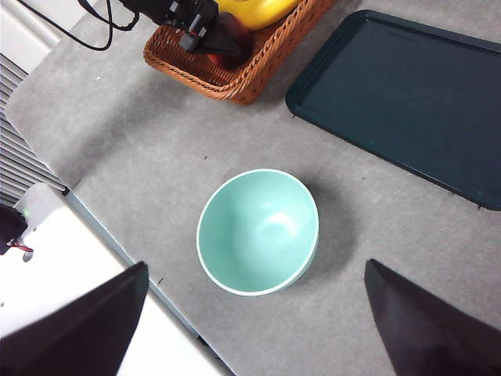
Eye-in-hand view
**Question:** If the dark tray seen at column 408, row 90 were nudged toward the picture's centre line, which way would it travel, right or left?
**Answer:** Left

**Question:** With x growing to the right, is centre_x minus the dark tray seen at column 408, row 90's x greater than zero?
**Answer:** No

